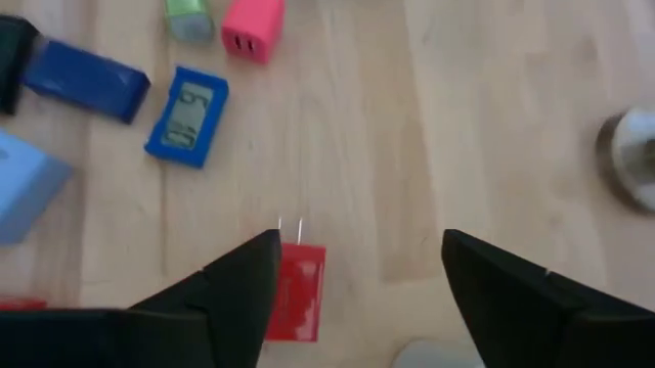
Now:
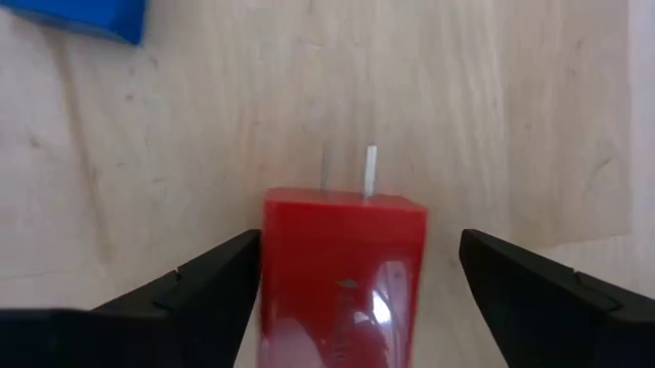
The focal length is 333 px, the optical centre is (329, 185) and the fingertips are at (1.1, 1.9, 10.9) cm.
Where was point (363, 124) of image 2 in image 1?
[301, 208]
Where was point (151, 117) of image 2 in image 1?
[201, 201]
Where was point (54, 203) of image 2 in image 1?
[143, 241]
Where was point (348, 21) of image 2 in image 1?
[298, 163]
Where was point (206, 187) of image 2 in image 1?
[221, 237]
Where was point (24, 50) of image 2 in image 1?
[146, 168]
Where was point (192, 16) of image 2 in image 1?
[227, 157]
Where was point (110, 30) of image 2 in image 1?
[193, 162]
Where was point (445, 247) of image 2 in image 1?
[343, 274]
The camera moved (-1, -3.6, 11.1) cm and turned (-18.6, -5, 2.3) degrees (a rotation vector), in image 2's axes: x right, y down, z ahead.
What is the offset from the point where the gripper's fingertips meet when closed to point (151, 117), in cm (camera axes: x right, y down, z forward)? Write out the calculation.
Match in image 1: (201, 201)
Lens distortion: small
With the camera's turn undone = (201, 201) rotated by (18.6, 5, -2.3) degrees = (228, 96)
Shift in x = 228 - 151 = 77 px
Pixels from centre = 228 - 329 = -101 px
Depth = (focal length · move right - pixels from centre · move ahead) / shift = (333 · (-1) - (-101) · 11.1) / 77 = (-333 - (-1121.1)) / 77 = 788.1 / 77 = 10.2 cm
Right of the camera = (x - centre x) · depth / focal length = (151 - 329) · 10.2 / 333 = -5.5 cm
Down from the camera = (y - centre y) · depth / focal length = (117 - 185) · 10.2 / 333 = -2.1 cm
Offset = (right, down, depth) - fingertips = (-5.5, -2.1, 10.2) - (1.1, 1.9, 10.9) = (-6.6, -4.0, -0.7) cm
If I closed now, would that point be between the fingertips? no
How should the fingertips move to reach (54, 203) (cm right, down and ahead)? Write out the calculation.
Match in image 1: (143, 241)
Lens distortion: small
With the camera's turn undone = (143, 241) rotated by (18.6, 5, -2.3) degrees = (180, 138)
Shift in x = 180 - 54 = 126 px
Pixels from centre = 180 - 329 = -149 px
Depth = (focal length · move right - pixels from centre · move ahead) / shift = (333 · (-1) - (-149) · 11.1) / 126 = (-333 - (-1653.9)) / 126 = 1320.9 / 126 = 10.5 cm
Right of the camera = (x - centre x) · depth / focal length = (54 - 329) · 10.5 / 333 = -8.7 cm
Down from the camera = (y - centre y) · depth / focal length = (203 - 185) · 10.5 / 333 = 0.6 cm
Offset = (right, down, depth) - fingertips = (-8.7, 0.6, 10.5) - (1.1, 1.9, 10.9) = (-9.8, -1.3, -0.4) cm
If I closed now, would that point be between the fingertips? no
